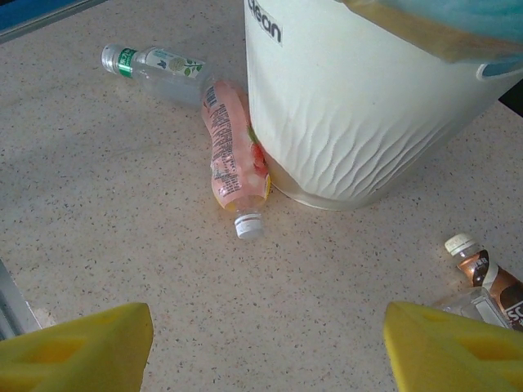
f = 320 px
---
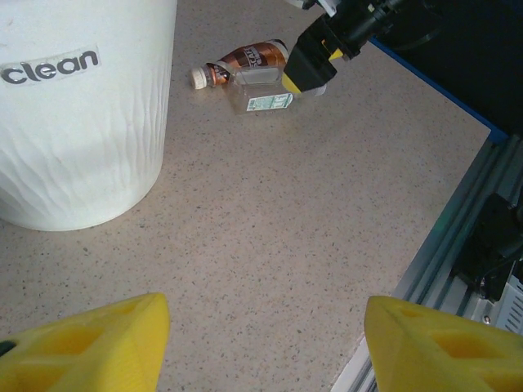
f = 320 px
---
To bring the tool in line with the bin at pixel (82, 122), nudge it left.
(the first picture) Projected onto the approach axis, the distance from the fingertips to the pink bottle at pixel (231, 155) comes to 28.2 centimetres.
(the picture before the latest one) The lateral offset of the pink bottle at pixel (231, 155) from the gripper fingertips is 3.8 centimetres left.
